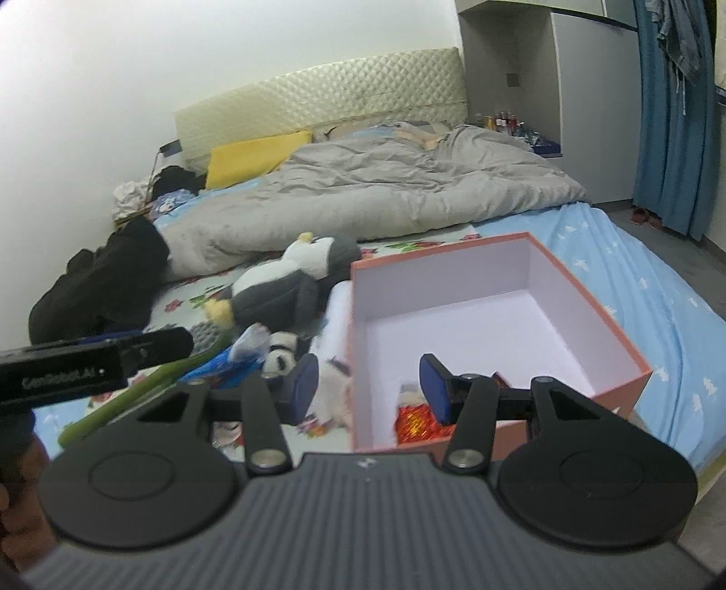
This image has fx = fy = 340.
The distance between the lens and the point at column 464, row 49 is 1.65 m.
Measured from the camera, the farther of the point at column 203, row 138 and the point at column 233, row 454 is the point at column 203, row 138.
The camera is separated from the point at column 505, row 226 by 0.78 m.
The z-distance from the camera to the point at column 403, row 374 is 0.48 m.
